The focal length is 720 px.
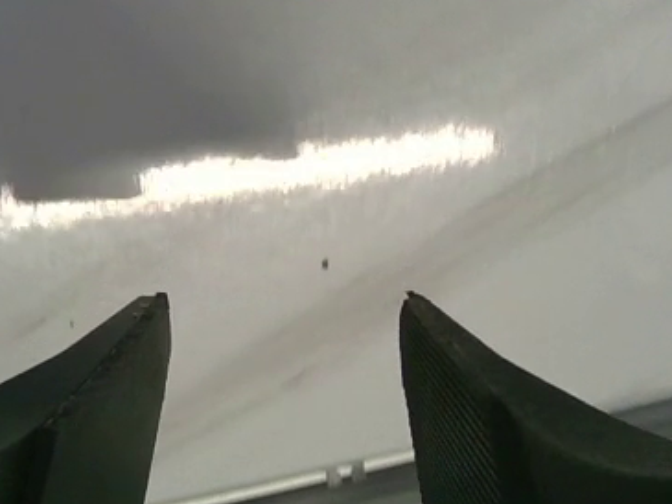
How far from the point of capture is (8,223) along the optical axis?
16.4 cm

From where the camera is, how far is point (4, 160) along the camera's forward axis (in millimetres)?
157

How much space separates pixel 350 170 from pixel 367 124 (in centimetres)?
1.3

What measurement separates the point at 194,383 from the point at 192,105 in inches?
3.25

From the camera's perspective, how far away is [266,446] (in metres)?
0.227

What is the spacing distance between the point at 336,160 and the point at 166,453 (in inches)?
4.05

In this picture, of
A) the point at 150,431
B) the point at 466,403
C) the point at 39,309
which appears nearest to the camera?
the point at 466,403

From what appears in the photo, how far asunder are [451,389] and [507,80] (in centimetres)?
10.9

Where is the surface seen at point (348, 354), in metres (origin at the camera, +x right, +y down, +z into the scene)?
(0.004, 0.030, 0.219)

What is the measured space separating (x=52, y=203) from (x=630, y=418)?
221mm

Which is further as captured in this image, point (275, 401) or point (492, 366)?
point (275, 401)

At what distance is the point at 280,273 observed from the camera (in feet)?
0.644

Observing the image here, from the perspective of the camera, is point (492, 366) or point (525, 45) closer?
point (492, 366)

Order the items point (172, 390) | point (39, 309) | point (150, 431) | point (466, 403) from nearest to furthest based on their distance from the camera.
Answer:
1. point (466, 403)
2. point (150, 431)
3. point (39, 309)
4. point (172, 390)

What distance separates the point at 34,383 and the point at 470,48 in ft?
0.437

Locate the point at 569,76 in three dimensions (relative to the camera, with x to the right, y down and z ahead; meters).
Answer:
(0.062, -0.047, 0.194)

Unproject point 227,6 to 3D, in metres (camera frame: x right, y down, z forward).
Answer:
(-0.024, -0.054, 0.156)

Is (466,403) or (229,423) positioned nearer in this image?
(466,403)

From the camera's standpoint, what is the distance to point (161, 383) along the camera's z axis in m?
0.143

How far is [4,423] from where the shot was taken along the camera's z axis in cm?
8.0

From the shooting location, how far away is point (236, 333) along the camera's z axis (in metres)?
0.201

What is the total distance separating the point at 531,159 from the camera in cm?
20.4

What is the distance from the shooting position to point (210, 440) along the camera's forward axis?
8.60 inches
